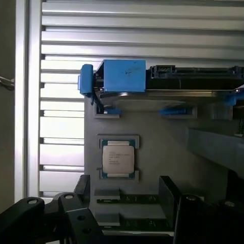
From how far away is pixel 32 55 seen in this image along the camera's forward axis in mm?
276

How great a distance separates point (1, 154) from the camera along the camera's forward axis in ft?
3.54

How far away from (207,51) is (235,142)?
171 mm

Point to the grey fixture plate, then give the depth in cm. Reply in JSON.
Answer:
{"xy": [159, 138], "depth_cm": 28.1}

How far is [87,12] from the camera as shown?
278 mm

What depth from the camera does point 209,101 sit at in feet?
0.59

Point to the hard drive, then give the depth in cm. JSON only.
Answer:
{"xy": [174, 78], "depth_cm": 13.1}

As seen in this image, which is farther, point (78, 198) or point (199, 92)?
point (199, 92)

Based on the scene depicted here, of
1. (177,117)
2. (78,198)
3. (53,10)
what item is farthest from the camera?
(53,10)

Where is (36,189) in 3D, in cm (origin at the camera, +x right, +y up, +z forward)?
(-12.6, -9.9, 28.2)

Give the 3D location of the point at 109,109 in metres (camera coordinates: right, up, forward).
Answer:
(-0.016, 0.016, 0.254)

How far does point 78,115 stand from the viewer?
28.2 cm

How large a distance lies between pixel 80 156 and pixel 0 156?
1.02m

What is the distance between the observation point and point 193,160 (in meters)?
0.28

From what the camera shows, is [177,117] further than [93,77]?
Yes

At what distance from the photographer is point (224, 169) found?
28.4 cm

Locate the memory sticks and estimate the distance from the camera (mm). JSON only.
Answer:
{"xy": [124, 199], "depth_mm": 269}

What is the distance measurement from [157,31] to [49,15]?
0.506ft

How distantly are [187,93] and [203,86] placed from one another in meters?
0.01

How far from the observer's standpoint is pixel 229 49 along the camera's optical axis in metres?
0.29
